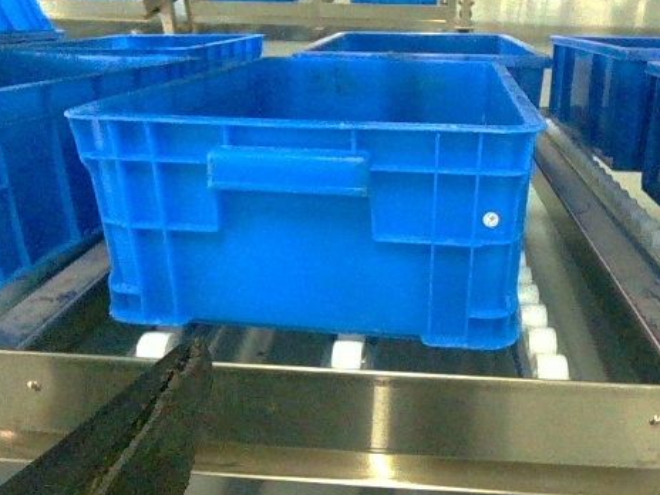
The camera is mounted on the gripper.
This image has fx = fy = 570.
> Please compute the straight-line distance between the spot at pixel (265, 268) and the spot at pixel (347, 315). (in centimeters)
6.9 cm
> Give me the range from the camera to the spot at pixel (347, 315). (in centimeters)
42.2 cm
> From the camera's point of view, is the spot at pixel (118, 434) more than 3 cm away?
yes
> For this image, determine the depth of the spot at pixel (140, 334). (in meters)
0.486 m
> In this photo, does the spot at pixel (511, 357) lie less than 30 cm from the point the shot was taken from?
no
